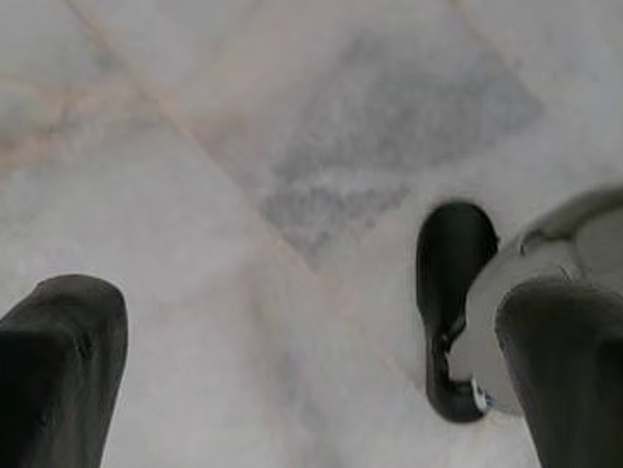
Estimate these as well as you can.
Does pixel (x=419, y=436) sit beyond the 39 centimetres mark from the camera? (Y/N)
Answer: Y
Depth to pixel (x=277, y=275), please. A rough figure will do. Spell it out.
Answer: sixty-three centimetres
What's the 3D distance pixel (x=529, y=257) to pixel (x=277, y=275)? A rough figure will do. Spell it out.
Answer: thirty-four centimetres
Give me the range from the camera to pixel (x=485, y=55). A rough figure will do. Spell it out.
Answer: sixty-two centimetres
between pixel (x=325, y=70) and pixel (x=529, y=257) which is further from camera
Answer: pixel (x=325, y=70)
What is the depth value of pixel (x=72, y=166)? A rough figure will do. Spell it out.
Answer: sixty-five centimetres
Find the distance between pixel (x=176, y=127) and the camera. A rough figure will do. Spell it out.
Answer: sixty-four centimetres
